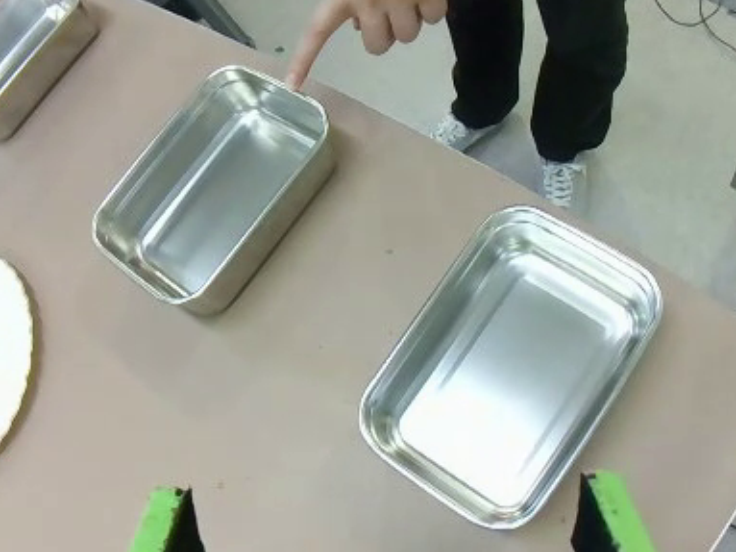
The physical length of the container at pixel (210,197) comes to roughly 0.192 metres.
